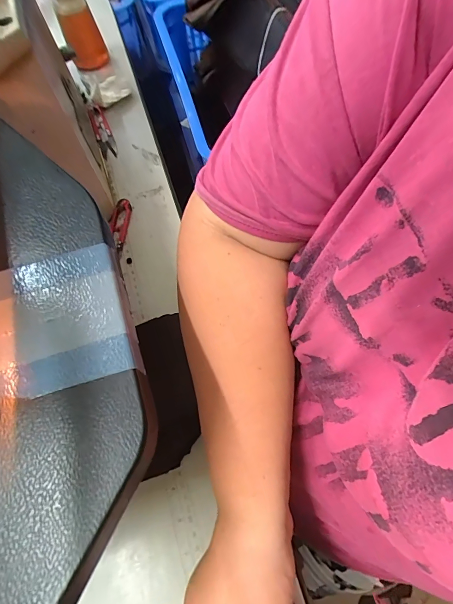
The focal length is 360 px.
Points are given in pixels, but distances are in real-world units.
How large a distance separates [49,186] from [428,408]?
9.97 inches

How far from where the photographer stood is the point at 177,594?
0.29 metres

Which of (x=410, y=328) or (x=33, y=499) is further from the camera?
(x=410, y=328)

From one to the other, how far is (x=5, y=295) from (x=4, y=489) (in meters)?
0.10

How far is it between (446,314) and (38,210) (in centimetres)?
23.7

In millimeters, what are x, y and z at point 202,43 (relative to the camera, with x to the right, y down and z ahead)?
(-48, -526, 725)

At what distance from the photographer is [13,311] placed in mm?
192

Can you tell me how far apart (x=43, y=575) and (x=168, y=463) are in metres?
0.17

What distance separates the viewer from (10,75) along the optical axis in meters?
0.28

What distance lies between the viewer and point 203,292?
0.799 ft

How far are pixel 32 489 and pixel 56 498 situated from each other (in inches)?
0.48

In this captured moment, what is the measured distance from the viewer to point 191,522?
1.010ft

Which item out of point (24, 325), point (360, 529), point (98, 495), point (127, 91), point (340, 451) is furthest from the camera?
point (127, 91)

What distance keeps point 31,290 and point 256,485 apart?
179 mm

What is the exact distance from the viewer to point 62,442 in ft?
0.54

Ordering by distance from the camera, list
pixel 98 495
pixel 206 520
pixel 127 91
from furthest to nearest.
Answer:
1. pixel 127 91
2. pixel 206 520
3. pixel 98 495

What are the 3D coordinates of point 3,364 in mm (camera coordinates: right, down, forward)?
(-112, 32, 180)

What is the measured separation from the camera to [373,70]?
6.38 inches

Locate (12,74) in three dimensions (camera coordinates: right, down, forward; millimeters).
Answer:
(-169, -180, 281)

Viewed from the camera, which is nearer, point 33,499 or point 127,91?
point 33,499

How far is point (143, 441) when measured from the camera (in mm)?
163

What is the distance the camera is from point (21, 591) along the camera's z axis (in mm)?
140

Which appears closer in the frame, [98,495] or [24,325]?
[98,495]
